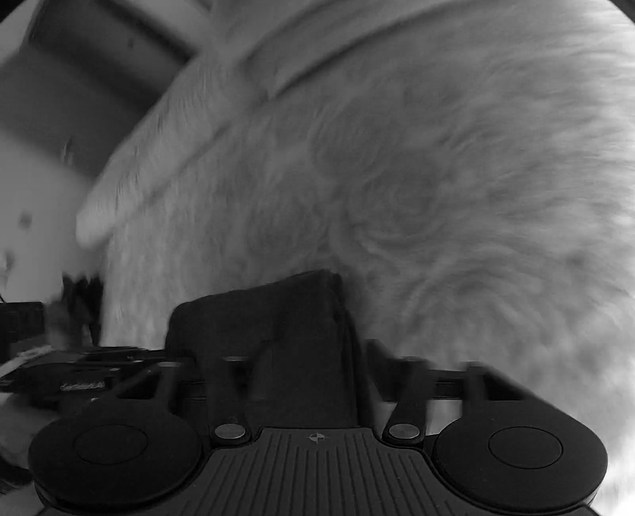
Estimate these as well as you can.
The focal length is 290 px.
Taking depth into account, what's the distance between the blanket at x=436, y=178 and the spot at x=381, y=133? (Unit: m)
0.078 m
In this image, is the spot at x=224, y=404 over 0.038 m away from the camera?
yes
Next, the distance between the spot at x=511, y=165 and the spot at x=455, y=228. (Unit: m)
0.062 m
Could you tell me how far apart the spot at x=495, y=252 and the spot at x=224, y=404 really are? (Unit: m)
0.158 m
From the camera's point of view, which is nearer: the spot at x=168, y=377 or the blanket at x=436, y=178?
the spot at x=168, y=377
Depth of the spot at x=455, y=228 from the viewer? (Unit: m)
0.168 m
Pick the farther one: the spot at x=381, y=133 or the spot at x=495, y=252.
the spot at x=381, y=133
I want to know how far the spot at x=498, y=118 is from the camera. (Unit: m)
0.168 m
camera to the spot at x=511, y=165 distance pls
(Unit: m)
0.153 m
